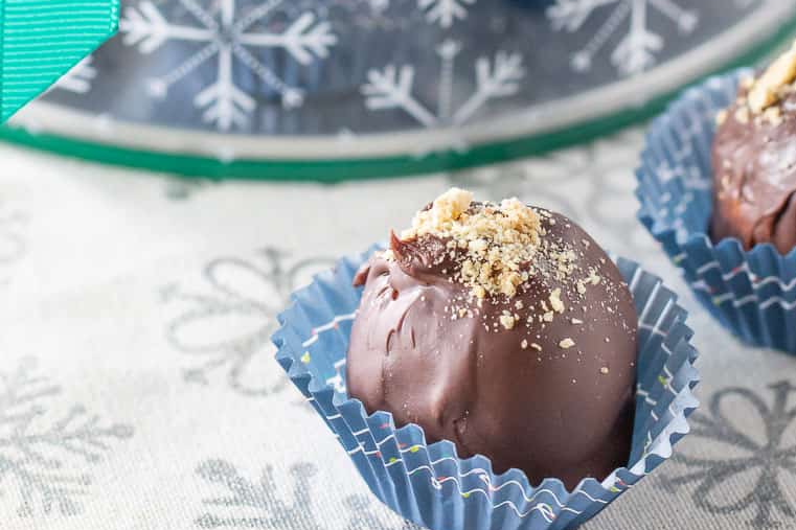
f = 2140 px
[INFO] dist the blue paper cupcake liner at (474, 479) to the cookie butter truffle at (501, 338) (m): 0.015
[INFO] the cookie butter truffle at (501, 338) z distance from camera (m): 0.222
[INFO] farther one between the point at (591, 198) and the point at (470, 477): point at (591, 198)
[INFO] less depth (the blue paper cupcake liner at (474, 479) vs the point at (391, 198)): blue paper cupcake liner at (474, 479)
